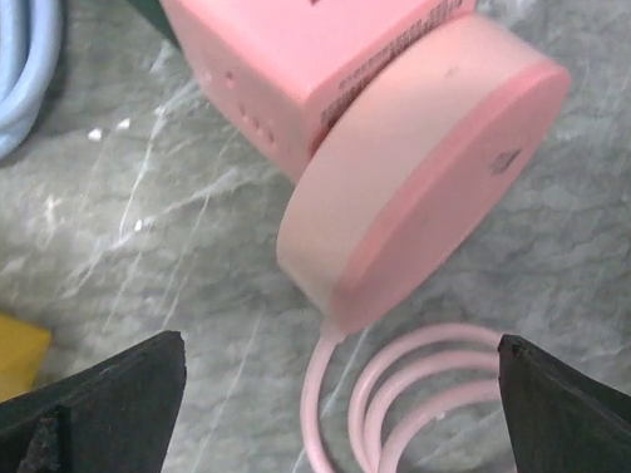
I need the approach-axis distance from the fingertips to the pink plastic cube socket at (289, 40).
About 1.3 inches along the axis.
